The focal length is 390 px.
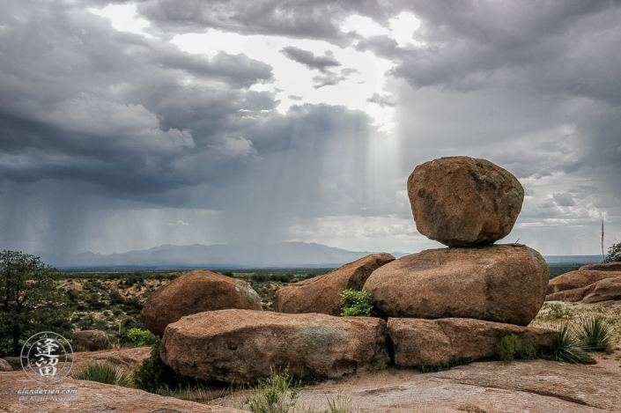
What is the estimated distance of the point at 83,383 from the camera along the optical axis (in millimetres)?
7613

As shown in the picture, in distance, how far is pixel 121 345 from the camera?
21.9 metres

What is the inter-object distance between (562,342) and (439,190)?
663cm

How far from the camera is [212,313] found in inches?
544

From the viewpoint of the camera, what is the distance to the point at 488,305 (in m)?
13.4

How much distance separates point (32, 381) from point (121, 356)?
30.0 feet

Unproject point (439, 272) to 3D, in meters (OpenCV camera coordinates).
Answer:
(4.82, 2.46, 14.34)

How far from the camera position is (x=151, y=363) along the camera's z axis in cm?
1318

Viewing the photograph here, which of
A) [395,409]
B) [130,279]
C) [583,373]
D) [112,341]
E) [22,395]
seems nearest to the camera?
[22,395]

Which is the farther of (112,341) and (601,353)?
(112,341)

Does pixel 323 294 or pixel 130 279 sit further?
pixel 130 279

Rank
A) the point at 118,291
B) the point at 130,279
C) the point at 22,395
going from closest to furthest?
1. the point at 22,395
2. the point at 118,291
3. the point at 130,279

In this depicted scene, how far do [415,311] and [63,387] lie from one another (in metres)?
10.7

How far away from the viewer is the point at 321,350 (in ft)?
40.0

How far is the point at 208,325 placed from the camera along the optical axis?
502 inches

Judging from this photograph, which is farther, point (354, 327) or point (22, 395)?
point (354, 327)

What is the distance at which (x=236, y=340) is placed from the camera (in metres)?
12.1

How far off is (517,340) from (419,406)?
17.1ft

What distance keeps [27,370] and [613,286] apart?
34734 millimetres

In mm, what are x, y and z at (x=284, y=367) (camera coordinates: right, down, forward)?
(-827, 5042, 12062)

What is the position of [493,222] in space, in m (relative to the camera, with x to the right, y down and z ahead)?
(7.13, 0.62, 15.01)

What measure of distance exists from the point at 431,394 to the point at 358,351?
2.97m

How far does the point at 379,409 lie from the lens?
8.99 m
